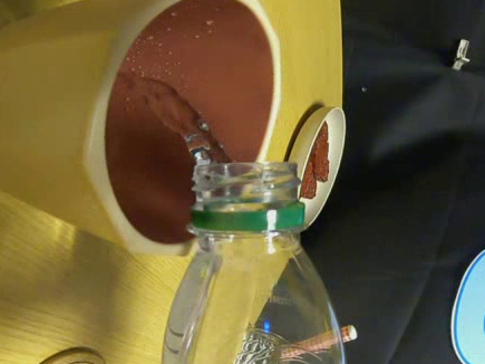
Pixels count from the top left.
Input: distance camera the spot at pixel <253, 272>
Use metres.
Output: 0.088 metres.
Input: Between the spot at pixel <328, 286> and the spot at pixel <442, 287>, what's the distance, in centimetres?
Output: 22.3 centimetres.
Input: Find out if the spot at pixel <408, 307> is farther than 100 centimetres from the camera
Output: No.
